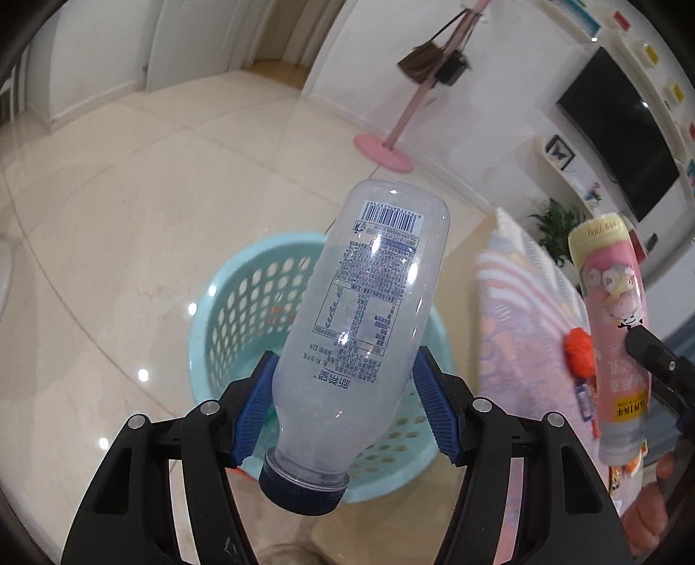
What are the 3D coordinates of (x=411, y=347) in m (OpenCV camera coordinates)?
(0.025, 0.024, 0.103)

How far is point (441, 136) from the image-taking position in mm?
1363

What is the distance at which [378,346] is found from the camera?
0.325ft

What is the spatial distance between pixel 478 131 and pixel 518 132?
256 mm

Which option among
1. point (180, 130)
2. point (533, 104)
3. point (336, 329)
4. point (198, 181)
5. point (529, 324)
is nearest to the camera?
point (336, 329)

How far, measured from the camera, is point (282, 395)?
0.10 m

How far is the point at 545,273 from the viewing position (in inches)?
17.23

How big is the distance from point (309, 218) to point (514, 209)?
1420mm

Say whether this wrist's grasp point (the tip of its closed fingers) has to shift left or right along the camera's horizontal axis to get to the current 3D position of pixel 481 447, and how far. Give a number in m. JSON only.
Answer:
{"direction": "right", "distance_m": 0.035}

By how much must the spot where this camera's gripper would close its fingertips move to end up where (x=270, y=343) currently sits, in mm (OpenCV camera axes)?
(-123, 54, 282)

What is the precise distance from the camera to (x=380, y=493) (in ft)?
0.56

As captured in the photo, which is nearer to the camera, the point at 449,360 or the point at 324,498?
the point at 324,498

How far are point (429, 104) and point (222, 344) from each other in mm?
1620

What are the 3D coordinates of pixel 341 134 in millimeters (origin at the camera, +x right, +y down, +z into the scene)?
(-34, -832, 1297)

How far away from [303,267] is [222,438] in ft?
0.86

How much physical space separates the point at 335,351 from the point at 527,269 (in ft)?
1.36

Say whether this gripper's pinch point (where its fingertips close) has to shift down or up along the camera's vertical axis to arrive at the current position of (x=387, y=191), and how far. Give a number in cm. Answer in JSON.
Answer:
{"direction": "up", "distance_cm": 8.0}

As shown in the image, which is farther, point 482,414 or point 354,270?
point 354,270

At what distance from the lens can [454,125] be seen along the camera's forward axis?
4.216ft

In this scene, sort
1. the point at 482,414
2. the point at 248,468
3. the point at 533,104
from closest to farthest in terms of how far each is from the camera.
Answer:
1. the point at 482,414
2. the point at 248,468
3. the point at 533,104

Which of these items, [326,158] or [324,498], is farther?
[326,158]

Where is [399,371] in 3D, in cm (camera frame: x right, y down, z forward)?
(2.0, 3.2, 9.9)

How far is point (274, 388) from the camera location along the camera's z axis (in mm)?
101

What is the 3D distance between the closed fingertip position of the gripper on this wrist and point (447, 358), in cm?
19.2

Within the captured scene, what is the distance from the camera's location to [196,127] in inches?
34.10

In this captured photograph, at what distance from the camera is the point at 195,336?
185 millimetres

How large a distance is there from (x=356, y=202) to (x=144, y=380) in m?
0.53
